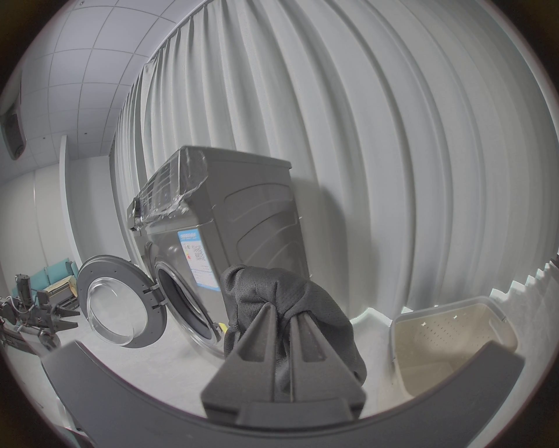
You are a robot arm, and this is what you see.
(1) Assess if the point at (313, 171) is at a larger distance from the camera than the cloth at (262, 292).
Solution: yes
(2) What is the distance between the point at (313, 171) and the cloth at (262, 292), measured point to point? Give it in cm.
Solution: around 65.4 cm
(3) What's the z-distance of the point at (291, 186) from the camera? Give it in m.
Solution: around 0.523 m
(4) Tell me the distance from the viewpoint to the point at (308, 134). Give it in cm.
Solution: around 62.7 cm
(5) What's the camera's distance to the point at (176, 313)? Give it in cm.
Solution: around 47.8 cm
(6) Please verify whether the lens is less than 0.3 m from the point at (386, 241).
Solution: no
